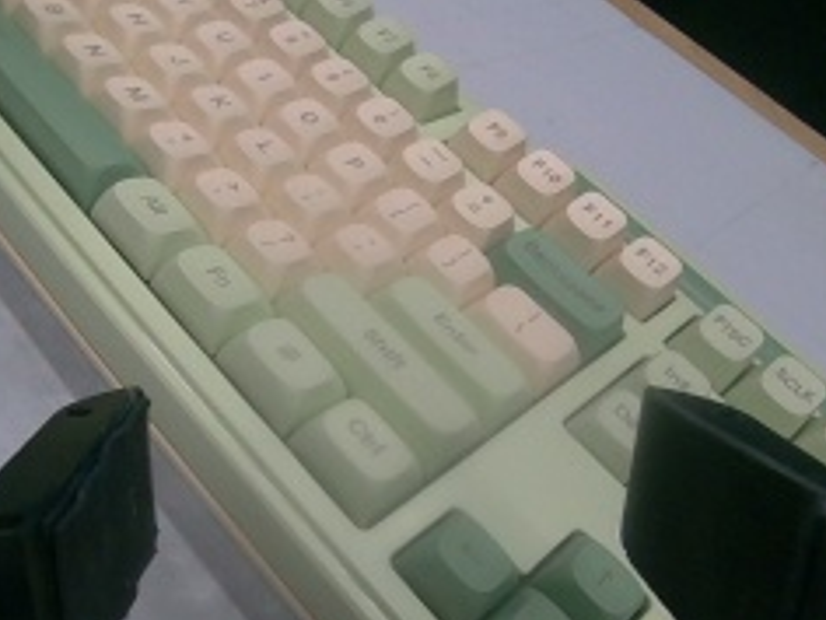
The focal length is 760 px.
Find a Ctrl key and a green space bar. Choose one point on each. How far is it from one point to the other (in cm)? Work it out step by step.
Ctrl key: pixel (355, 457), depth ≈ 14.3 cm
Green space bar: pixel (71, 138), depth ≈ 17.2 cm
Difference across the image ≈ 9.5 cm
Depth difference = 17.2 − 14.3 = 2.9 cm
Straight-line distance = √(difference across the image² + depth difference²) = √(9.5² + 2.9²) = 9.9 cm
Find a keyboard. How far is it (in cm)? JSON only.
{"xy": [390, 310], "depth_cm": 17.1}
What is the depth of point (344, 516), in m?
0.143
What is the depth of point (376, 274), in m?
0.174
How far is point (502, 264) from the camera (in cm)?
18.9
